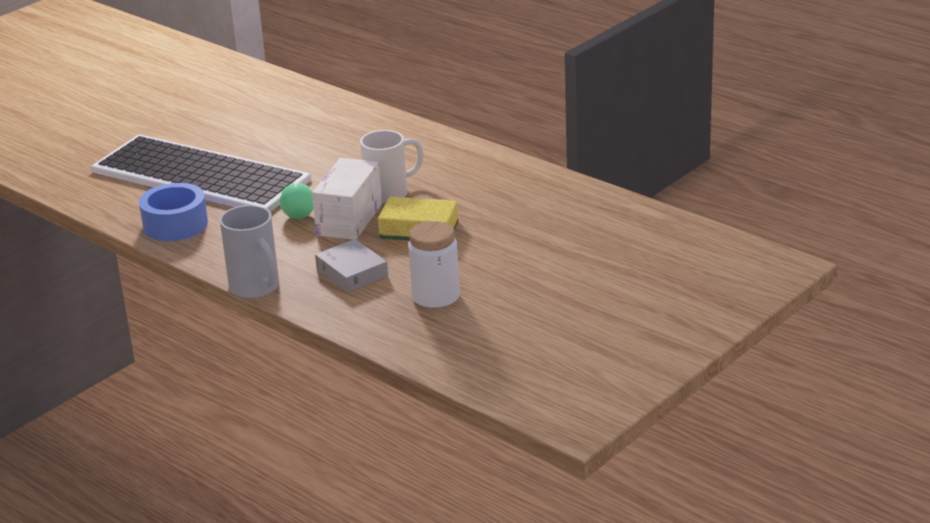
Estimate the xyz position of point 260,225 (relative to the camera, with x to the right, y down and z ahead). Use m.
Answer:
(-0.295, -0.052, 2.509)

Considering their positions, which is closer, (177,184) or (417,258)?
(417,258)

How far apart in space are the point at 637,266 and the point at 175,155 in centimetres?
84.3

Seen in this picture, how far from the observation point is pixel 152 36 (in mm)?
3415

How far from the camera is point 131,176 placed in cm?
288.1

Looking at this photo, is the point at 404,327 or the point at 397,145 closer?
the point at 404,327

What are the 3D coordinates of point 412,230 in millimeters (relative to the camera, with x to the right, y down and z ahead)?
(-75, -44, 2479)

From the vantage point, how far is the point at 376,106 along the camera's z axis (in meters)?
3.095

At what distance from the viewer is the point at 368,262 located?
257.6 centimetres

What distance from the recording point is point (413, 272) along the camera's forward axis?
2486 millimetres

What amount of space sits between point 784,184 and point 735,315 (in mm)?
2350

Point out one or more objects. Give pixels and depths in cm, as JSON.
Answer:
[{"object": "mug", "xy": [390, 160], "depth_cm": 274.9}, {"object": "sponge", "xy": [413, 213], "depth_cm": 267.6}]

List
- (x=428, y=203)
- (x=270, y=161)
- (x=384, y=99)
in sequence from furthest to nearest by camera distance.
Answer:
(x=384, y=99) → (x=270, y=161) → (x=428, y=203)

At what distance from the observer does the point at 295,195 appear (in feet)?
8.920

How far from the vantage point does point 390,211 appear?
105.71 inches

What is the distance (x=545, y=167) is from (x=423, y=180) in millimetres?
203

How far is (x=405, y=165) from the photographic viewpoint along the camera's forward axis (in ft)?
9.132

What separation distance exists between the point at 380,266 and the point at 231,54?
912mm
